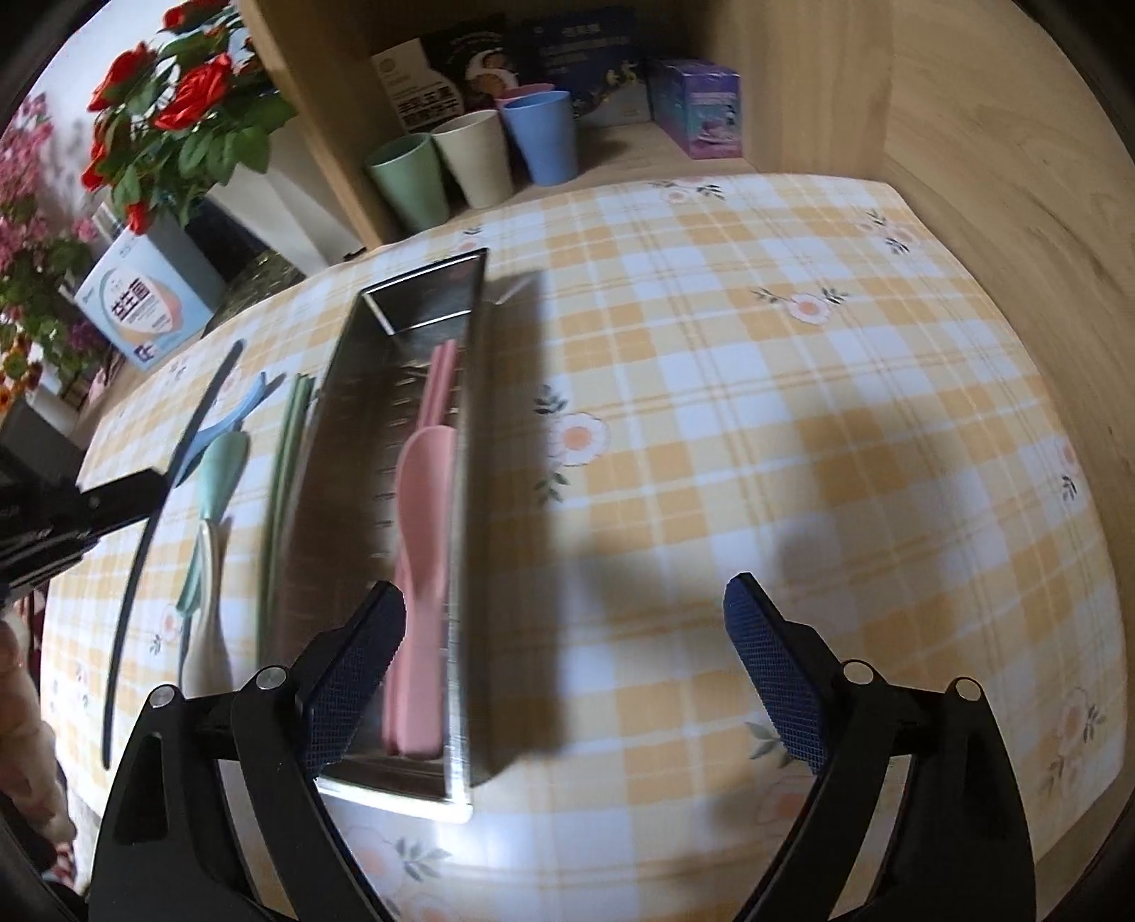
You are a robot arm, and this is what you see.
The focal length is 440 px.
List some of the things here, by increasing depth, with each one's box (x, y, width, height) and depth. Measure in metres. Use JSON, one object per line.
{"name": "pink spoon", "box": [380, 345, 63, 410], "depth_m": 0.185}
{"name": "pink spoon", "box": [392, 426, 64, 333], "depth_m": 0.192}
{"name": "metal tray", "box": [268, 250, 219, 572], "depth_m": 0.204}
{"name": "green spoon", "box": [175, 430, 75, 246], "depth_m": 0.247}
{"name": "blue spoon", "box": [174, 372, 104, 115], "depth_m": 0.284}
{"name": "green cup", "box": [366, 133, 84, 100], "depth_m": 0.332}
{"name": "blue cup", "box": [501, 90, 78, 96], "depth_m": 0.337}
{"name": "beige cup", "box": [432, 110, 82, 99], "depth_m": 0.339}

